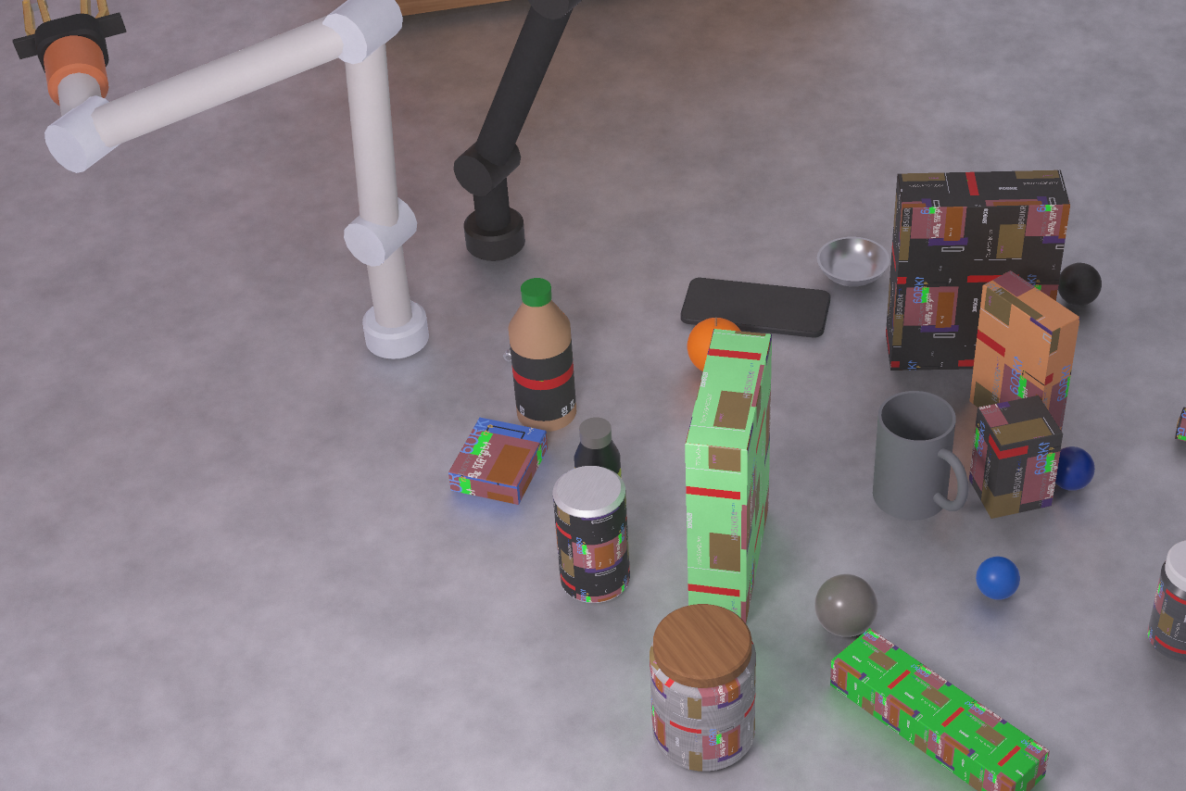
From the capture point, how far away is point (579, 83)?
2417mm

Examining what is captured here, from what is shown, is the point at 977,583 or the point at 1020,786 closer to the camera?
the point at 1020,786

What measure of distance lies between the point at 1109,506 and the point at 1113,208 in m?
0.489

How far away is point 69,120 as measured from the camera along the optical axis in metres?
1.778

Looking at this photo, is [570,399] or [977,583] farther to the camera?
[570,399]

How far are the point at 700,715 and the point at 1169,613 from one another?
429 mm

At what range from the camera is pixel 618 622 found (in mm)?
1730

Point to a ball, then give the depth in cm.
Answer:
[1074,469], 180.0 cm

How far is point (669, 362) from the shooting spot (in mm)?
2000

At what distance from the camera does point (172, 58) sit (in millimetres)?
2512

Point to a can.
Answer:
(592, 533)

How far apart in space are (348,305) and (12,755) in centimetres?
65.9

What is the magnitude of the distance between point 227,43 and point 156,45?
3.84 inches

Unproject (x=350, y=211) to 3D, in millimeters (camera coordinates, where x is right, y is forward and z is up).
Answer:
(-289, 2232, 219)

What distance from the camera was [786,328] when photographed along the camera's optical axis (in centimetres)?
202.0

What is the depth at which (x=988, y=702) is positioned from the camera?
164.1cm

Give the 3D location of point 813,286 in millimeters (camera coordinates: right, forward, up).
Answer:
(245, 2084, 121)

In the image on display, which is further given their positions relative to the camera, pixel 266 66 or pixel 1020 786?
pixel 266 66

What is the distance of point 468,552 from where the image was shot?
1806 millimetres
